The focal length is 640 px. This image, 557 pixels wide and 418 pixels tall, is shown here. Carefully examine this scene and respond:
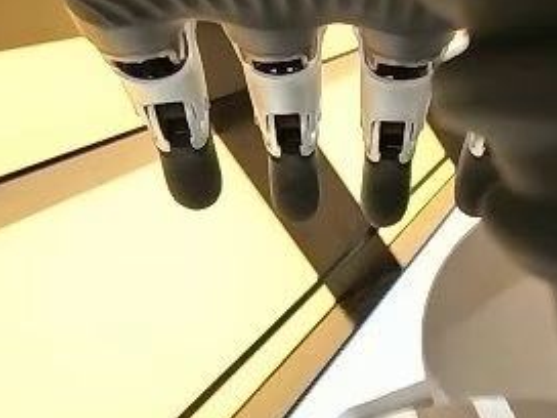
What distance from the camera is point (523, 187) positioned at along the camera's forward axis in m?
0.063

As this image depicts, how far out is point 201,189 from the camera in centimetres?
16.9

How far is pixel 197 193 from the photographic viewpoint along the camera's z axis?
16.9cm

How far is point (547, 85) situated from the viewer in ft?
0.184

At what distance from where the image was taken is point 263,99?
0.177 meters

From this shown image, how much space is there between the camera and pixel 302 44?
15.2 cm
